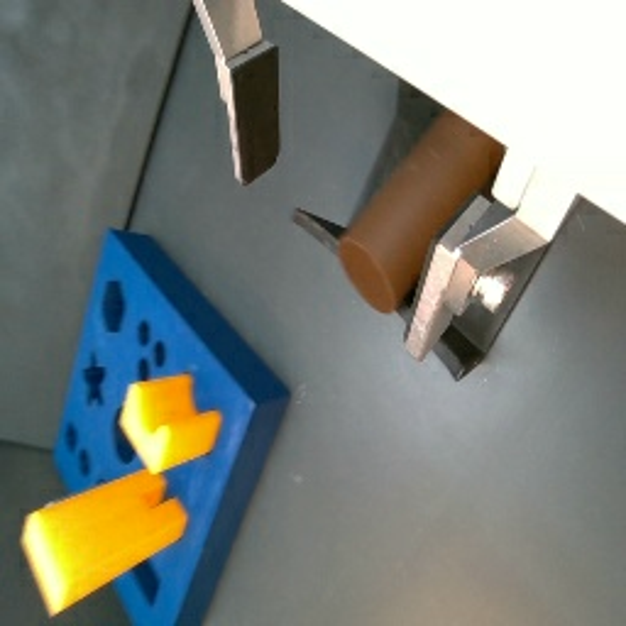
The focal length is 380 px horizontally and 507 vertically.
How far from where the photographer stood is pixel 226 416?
303 mm

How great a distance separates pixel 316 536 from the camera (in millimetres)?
316

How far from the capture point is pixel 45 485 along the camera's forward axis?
1.623 feet

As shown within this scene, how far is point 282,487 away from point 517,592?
0.182 metres

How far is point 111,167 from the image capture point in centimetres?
42.1

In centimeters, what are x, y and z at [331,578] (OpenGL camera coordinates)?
(2.1, -16.0, -30.9)

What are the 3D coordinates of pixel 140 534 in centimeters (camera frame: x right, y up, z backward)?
(-12.8, -12.8, -29.6)

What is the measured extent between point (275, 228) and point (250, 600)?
0.259 meters

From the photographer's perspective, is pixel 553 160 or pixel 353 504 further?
pixel 353 504

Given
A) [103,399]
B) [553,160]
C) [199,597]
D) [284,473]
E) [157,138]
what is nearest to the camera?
[553,160]

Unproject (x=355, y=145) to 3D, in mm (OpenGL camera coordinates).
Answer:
(39, 99, -296)

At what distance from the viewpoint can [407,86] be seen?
252 millimetres

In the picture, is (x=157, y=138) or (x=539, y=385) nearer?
(x=539, y=385)

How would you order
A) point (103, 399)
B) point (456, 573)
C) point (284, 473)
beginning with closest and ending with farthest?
point (456, 573), point (284, 473), point (103, 399)

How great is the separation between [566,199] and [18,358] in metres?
0.572

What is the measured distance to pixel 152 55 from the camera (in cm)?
39.2

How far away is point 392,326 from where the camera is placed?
0.281m

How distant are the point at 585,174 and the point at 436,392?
21.6cm

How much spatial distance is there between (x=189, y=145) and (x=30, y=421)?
0.356 m

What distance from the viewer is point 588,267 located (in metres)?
0.218

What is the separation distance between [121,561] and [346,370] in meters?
0.198

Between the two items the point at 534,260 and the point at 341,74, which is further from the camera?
the point at 341,74

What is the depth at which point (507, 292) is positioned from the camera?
0.768ft
